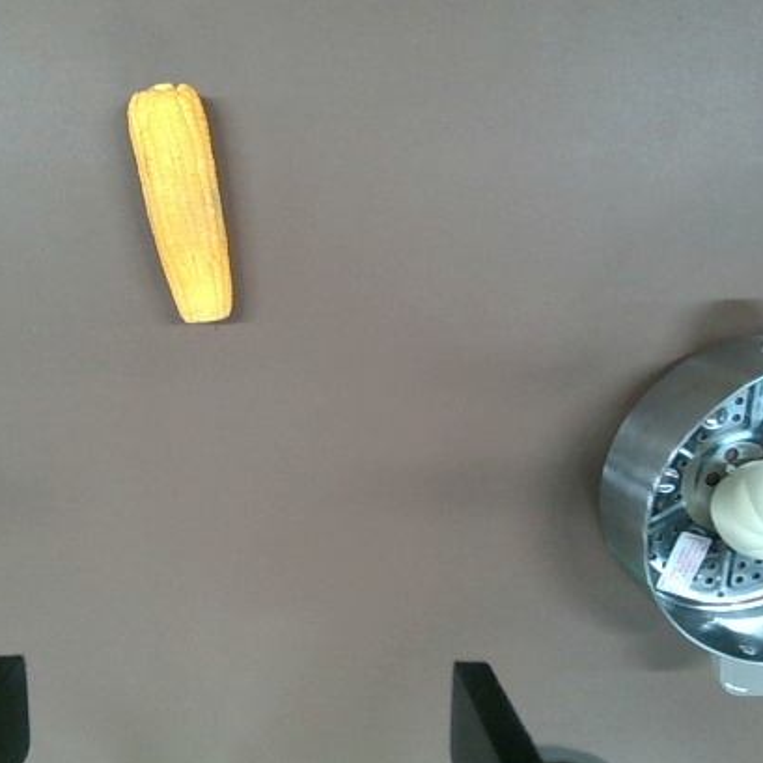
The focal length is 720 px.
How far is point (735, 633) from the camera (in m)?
0.588
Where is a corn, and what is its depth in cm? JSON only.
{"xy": [166, 118], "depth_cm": 45.3}
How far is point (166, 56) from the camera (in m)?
0.481
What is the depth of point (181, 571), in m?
0.595
